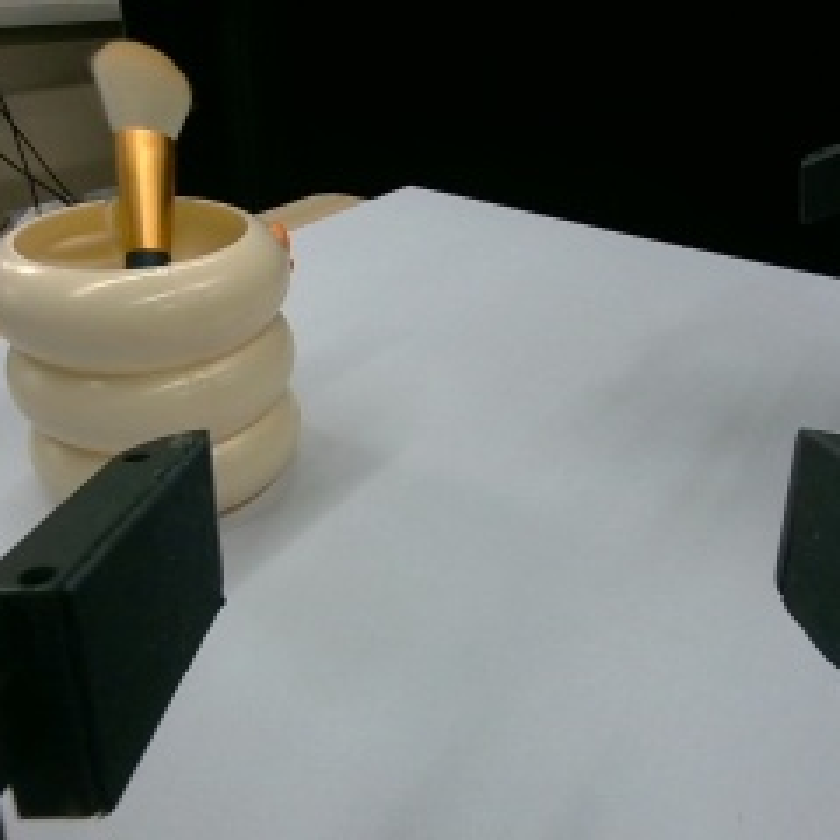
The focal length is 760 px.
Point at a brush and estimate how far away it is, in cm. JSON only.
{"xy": [145, 85], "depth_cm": 27.8}
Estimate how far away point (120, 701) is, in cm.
6.8
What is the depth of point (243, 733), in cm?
21.3
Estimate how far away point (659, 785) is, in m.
0.206
